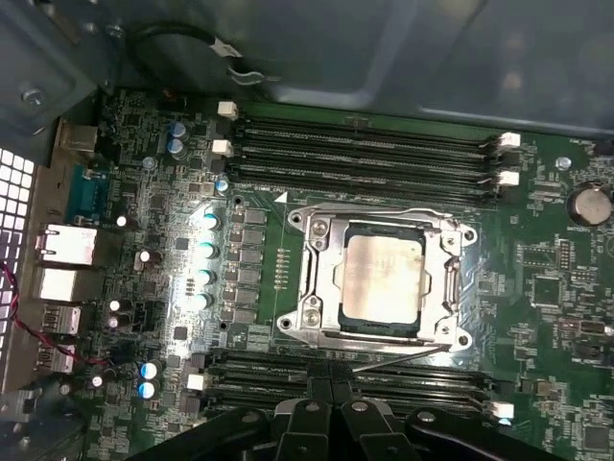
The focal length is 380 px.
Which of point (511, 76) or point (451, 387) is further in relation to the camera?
point (451, 387)

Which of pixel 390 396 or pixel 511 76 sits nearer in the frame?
pixel 511 76

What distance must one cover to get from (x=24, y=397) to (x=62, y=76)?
13.9cm

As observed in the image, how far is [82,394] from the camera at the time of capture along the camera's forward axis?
0.194 m

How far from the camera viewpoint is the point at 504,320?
8.08 inches

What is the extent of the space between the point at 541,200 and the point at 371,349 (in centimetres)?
12.8

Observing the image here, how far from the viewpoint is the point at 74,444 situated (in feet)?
0.605

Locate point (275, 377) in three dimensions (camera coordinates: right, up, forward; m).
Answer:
(-0.016, -0.073, 0.194)

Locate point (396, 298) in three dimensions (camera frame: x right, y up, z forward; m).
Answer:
(0.046, -0.033, 0.196)

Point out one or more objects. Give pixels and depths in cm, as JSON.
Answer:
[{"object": "motherboard", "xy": [145, 289], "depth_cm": 20.0}]

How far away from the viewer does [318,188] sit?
0.682 ft

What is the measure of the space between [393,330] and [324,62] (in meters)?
0.138

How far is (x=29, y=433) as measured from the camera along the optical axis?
0.170m

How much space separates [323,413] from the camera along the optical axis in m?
0.109

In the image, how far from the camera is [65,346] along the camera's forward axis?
181mm

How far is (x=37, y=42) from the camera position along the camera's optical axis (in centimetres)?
12.8

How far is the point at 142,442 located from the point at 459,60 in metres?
0.237
